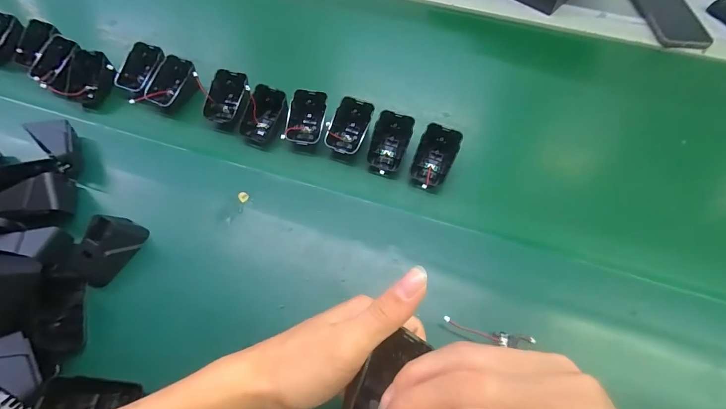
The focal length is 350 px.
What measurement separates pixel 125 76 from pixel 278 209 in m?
0.29

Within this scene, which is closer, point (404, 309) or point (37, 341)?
point (404, 309)

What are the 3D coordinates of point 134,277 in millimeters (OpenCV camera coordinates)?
(-235, 75, 355)

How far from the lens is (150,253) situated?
1.201 ft

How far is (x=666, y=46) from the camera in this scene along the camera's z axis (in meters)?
0.53

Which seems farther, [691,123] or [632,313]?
[691,123]

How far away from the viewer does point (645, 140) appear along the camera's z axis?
1180 mm

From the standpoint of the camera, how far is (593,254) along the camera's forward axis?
60.87 inches

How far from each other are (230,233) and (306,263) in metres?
0.09

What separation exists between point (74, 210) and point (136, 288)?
0.399 ft

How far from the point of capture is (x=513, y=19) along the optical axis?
59.6 cm

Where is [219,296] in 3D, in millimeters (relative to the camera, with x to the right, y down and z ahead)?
(-145, 93, 350)

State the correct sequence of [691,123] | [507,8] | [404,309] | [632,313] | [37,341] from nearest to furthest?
[404,309]
[37,341]
[632,313]
[507,8]
[691,123]

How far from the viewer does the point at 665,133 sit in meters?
1.09

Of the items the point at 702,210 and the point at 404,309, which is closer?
the point at 404,309

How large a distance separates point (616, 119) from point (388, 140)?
3.991ft

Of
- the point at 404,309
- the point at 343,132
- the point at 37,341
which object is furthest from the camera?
the point at 343,132

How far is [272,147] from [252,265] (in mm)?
154

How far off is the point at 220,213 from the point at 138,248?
90 millimetres

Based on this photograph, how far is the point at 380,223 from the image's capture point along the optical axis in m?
0.38

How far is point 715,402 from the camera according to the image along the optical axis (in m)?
0.31

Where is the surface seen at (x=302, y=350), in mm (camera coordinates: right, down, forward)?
(-33, 81, 191)

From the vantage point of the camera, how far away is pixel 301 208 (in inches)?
15.44
